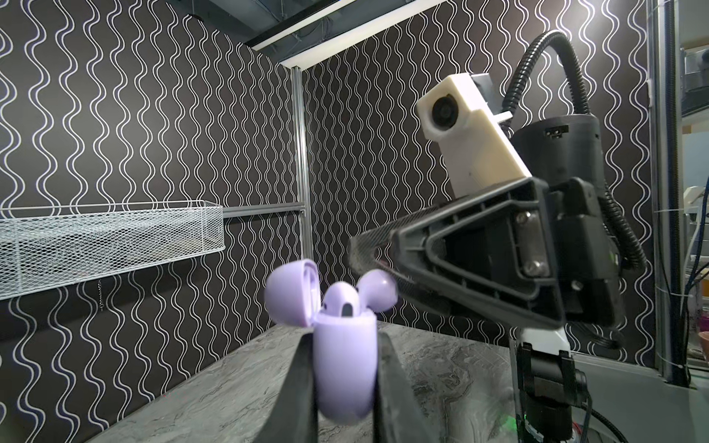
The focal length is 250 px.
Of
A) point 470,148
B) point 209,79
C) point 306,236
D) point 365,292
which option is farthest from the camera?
point 306,236

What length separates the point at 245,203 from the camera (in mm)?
851

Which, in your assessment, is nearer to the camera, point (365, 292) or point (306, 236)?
point (365, 292)

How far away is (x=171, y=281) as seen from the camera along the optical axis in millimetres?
653

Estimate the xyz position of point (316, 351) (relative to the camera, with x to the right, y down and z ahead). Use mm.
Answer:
(-9, 40, 73)

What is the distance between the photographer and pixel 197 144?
72.8 centimetres

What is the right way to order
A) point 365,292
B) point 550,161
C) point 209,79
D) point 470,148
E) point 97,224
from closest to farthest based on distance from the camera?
1. point 365,292
2. point 470,148
3. point 550,161
4. point 97,224
5. point 209,79

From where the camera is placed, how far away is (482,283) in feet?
0.358

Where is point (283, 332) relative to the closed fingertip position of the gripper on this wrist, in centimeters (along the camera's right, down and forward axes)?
(-22.0, 34.4, 74.1)

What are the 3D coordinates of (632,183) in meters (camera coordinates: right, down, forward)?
(0.646, -0.050, 0.563)

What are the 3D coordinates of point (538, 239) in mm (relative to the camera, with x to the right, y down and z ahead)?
(88, 14, 114)

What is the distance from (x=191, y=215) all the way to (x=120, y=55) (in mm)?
396

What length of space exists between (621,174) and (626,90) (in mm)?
176

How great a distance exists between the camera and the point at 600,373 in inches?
22.09

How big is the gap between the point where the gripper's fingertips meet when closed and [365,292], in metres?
0.021

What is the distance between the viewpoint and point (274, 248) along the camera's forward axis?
951 millimetres

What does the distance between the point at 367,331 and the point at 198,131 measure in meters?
0.830

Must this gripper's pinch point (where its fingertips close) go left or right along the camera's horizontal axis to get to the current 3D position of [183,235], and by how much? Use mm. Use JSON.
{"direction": "left", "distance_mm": 368}

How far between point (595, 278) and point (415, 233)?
81mm

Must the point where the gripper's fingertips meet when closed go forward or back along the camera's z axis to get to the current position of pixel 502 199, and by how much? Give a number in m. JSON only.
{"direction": "forward", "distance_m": 0.024}

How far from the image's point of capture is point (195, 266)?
0.705 metres

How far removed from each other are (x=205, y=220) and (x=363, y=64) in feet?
2.334

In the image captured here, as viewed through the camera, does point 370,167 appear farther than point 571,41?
Yes

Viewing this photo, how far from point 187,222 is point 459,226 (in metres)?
0.610

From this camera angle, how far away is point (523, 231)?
0.387ft

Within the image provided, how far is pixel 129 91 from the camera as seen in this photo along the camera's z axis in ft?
1.958

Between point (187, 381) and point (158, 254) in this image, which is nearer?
point (158, 254)
